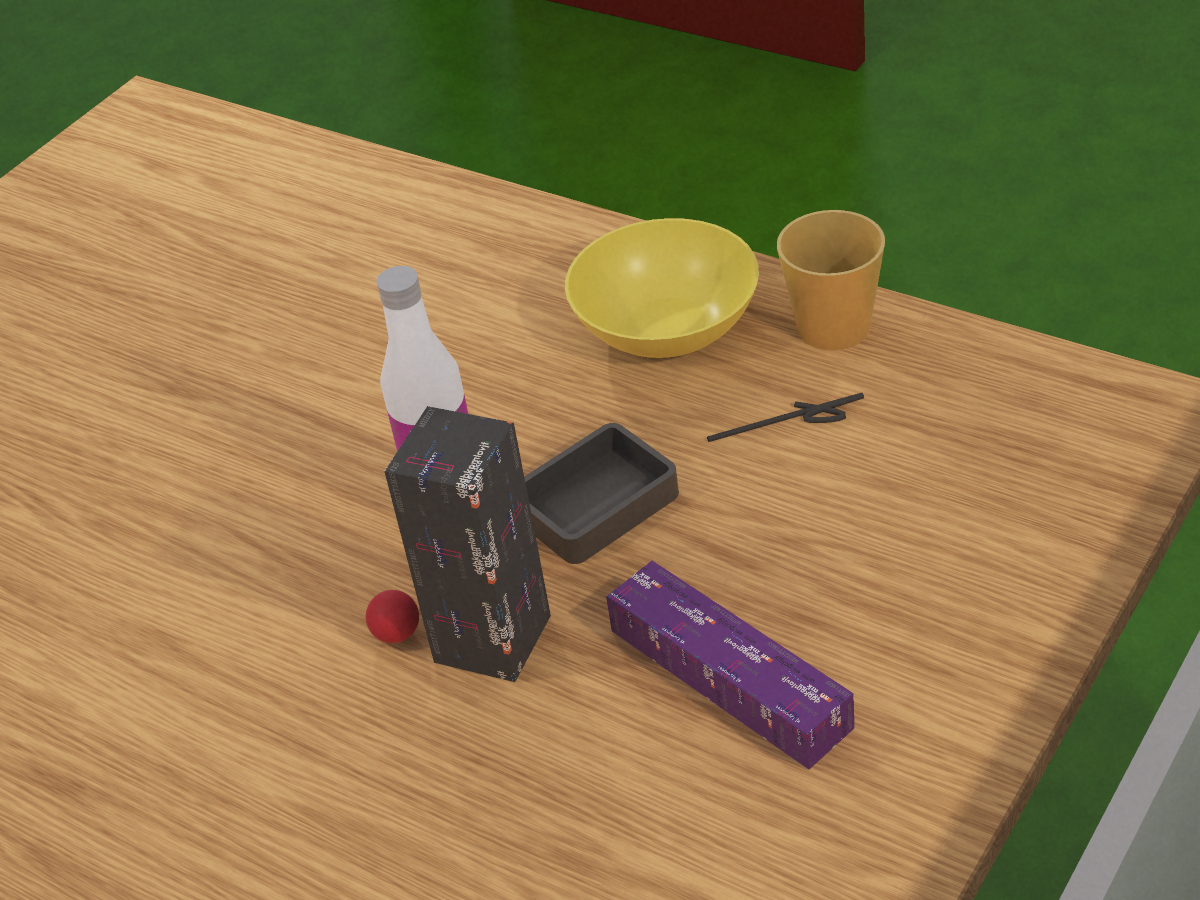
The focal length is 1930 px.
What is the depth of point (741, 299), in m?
1.65
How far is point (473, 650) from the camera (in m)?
1.40
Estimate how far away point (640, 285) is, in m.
1.71
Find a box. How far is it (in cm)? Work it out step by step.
Location: (732, 664)
Edges: (621, 584), (841, 738)
Apparent size = √((841 - 621)² + (738 - 584)²) = 269 px
Real size ≈ 19.9 cm
Depth = focal length · real size / apparent size = 1930 · 19.9 / 269 = 142.8 cm
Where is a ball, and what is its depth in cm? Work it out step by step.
Location: (392, 616)
Edges: (366, 616), (418, 616)
Apparent size = 418 - 366 = 52 px
Real size ≈ 3.8 cm
Depth = focal length · real size / apparent size = 1930 · 3.8 / 52 = 141.0 cm
